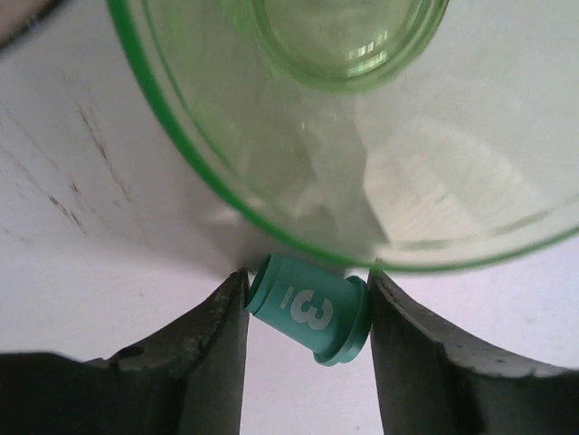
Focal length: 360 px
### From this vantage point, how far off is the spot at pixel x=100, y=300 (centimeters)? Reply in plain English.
The distance between the lens and the spot at pixel x=100, y=300 is 14.8 centimeters.

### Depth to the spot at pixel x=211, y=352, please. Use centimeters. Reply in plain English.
In this image, the depth of the spot at pixel x=211, y=352 is roughly 7.5 centimeters.

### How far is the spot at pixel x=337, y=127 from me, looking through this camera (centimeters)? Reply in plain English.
The camera is separated from the spot at pixel x=337, y=127 by 11.2 centimeters.

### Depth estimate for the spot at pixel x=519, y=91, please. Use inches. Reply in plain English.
The z-distance from the camera to the spot at pixel x=519, y=91 is 4.3 inches.

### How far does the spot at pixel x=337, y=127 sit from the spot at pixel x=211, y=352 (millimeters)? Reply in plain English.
The vector from the spot at pixel x=211, y=352 to the spot at pixel x=337, y=127 has a length of 75 millimeters.

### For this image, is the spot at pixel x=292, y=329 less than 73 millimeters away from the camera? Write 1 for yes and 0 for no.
0

